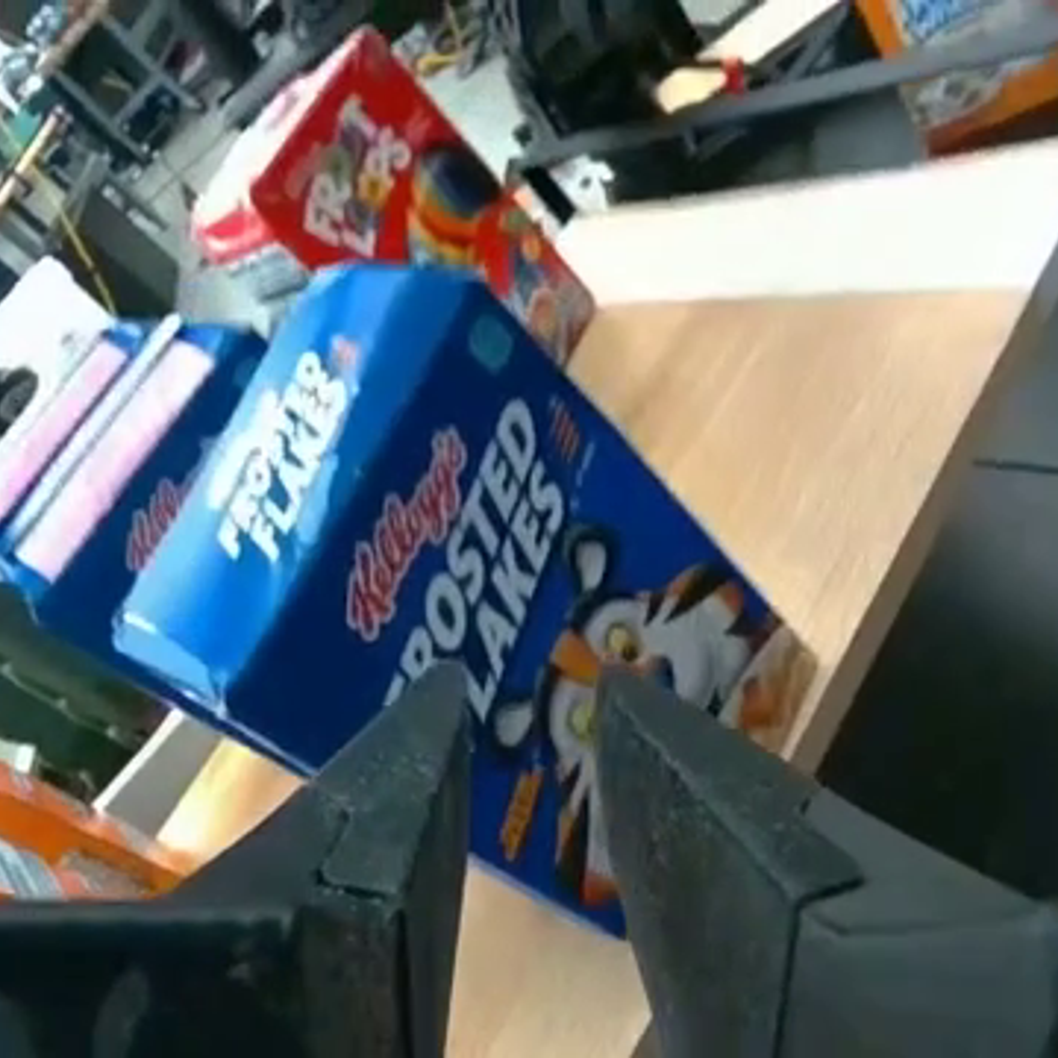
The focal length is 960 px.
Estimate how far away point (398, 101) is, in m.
0.279
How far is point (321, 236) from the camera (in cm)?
26.6
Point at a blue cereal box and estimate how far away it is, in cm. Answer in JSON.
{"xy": [74, 545], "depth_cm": 17.9}
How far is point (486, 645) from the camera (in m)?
0.143
